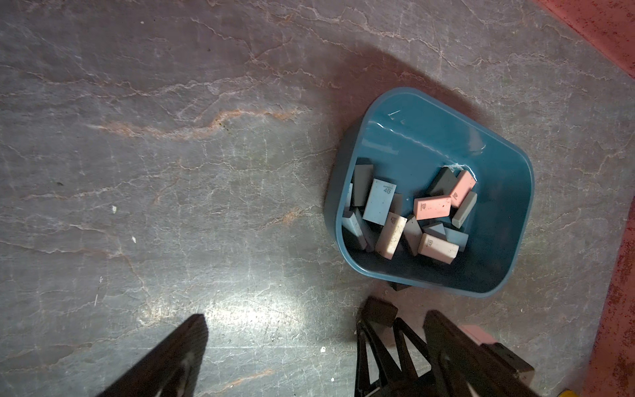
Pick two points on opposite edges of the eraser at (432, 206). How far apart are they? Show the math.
Physical size ≈ 4.9 cm
Opposite edges: (413, 209), (450, 205)
Size in the image = √((450 − 413)² + (209 − 205)²) = 37 px
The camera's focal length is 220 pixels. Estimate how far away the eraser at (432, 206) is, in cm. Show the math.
Depth = focal length × physical size ÷ size in the image = 220 × 4.9 ÷ 37 = 29.1 cm
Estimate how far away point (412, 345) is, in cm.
31.9
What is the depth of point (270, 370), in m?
0.254
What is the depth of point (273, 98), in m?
0.225
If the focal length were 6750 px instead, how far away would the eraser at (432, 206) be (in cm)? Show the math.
Depth = focal length × physical size ÷ size in the image = 6750 × 4.9 ÷ 37 = 893.9 cm
